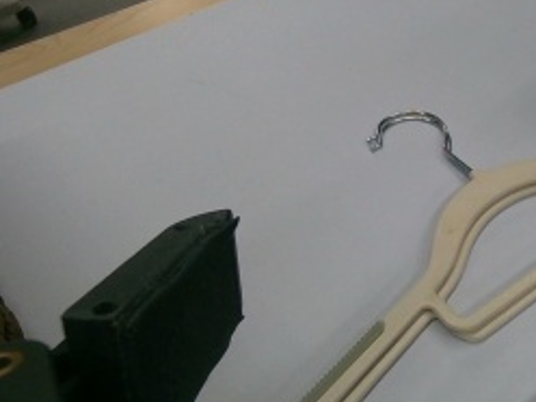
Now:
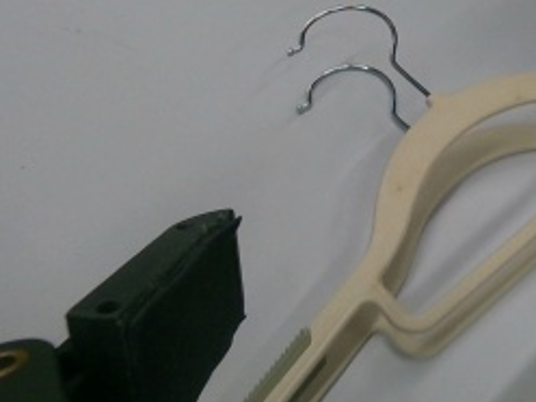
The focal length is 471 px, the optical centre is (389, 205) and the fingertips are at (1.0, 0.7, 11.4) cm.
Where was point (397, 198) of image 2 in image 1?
[449, 237]
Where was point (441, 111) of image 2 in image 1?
[480, 182]
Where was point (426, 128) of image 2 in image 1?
[470, 193]
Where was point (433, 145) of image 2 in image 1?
[475, 203]
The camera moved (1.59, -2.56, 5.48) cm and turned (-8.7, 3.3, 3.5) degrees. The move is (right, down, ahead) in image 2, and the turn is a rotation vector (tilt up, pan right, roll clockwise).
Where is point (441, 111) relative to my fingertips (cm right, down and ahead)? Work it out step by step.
Same point in image 1: (480, 182)
Lens distortion: small
Without the rotation = (480, 182) rotated by (8.7, -3.3, -3.5) degrees = (450, 105)
Shift in x = 450 - 441 = 9 px, too small to triangulate
Estimated depth: about 21.5 cm
Right of the camera = (x - centre x) * depth / focal length = (441 - 389) * 21.5 / 471 = 2.4 cm
Down from the camera = (y - centre y) * depth / focal length = (111 - 205) * 21.5 / 471 = -4.3 cm
From the fingertips = (right, down, depth) - fingertips = (2.4, -4.3, 21.5) - (1.0, 0.7, 11.4) = (1.4, -5.0, 10.1) cm
Between the fingers? no
